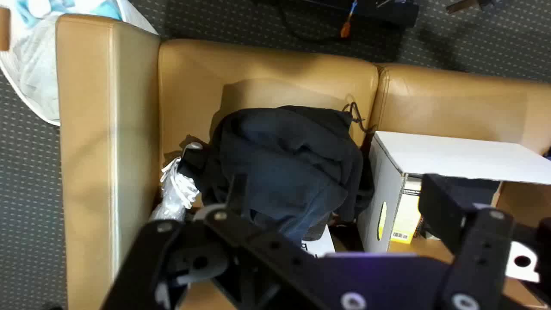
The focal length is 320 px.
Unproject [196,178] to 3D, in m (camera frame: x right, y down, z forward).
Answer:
(-0.208, 0.059, 0.814)

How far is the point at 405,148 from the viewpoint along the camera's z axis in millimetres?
764

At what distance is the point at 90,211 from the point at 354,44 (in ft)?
3.551

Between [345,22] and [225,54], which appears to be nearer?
[225,54]

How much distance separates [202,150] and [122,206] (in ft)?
0.782

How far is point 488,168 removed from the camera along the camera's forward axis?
0.695 metres

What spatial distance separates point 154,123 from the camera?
0.790 meters

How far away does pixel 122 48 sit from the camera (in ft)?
1.925

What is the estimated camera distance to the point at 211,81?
31.54 inches

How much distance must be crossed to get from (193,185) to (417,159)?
555 mm

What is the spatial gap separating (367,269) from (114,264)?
0.704m

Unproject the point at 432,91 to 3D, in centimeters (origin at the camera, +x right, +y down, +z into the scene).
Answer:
(42.3, -17.4, 85.9)

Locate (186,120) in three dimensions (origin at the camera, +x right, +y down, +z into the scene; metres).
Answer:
(-0.235, -0.093, 0.824)

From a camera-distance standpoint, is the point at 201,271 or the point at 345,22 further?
the point at 345,22

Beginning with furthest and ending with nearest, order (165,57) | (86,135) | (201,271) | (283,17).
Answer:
(283,17), (165,57), (86,135), (201,271)

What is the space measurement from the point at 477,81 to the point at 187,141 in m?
0.814

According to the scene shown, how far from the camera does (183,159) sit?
810 mm

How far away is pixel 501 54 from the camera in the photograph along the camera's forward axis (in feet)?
4.323

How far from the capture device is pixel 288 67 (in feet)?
2.648

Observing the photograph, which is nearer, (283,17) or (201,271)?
(201,271)

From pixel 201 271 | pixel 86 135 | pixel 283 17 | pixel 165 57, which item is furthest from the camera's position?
pixel 283 17

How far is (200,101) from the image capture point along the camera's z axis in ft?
2.666

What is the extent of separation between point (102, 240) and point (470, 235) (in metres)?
0.702
